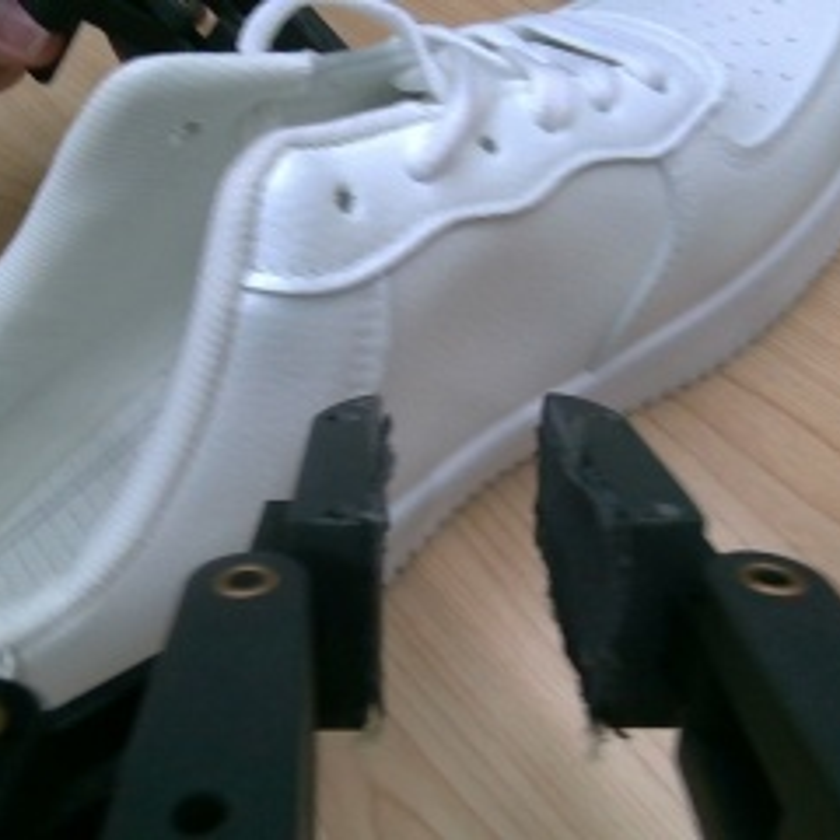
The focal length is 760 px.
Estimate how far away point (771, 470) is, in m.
0.173
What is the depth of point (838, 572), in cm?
15.8
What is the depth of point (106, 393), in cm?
16.5
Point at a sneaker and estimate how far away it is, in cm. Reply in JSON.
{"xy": [449, 218], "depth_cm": 11.7}
